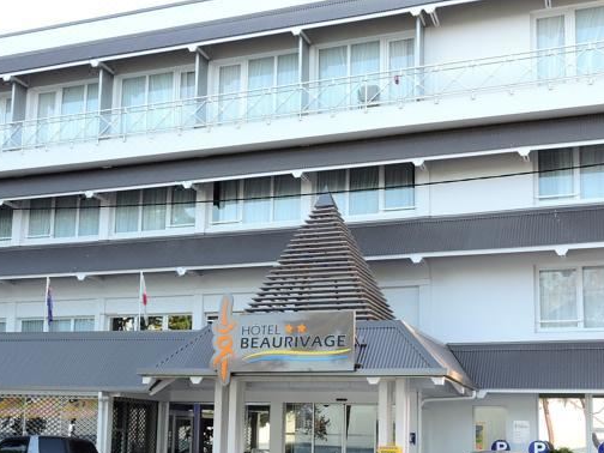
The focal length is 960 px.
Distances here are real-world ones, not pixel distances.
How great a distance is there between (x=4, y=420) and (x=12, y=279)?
4942 millimetres

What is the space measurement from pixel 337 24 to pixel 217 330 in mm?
10624

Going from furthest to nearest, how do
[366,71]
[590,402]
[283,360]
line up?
[366,71]
[590,402]
[283,360]

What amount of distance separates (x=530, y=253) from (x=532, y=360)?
9.14ft

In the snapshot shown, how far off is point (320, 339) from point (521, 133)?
870 cm

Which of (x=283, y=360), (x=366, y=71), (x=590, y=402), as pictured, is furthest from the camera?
(x=366, y=71)

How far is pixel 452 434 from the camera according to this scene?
24.4 metres

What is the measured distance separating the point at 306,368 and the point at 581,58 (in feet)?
37.9

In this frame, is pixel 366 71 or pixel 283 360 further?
pixel 366 71

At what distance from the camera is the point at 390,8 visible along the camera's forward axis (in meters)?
26.3

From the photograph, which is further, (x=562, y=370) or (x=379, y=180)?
(x=379, y=180)

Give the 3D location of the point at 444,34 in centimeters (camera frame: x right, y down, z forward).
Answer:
(394, -535, 2708)

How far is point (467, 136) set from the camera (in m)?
25.5

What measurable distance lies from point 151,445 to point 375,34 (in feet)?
43.1

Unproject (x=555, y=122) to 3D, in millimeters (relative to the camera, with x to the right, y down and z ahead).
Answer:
(6444, -2638, 24907)

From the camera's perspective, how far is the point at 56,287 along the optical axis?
29192 mm

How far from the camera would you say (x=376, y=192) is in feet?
88.4

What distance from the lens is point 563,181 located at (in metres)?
25.1

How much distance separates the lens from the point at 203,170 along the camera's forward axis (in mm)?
27882

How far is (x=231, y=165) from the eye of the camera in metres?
27.7

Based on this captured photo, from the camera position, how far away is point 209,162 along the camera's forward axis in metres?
28.3

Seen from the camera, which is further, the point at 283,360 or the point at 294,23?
the point at 294,23

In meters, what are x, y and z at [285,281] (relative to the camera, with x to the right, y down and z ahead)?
(-0.37, 1.25, 22.01)
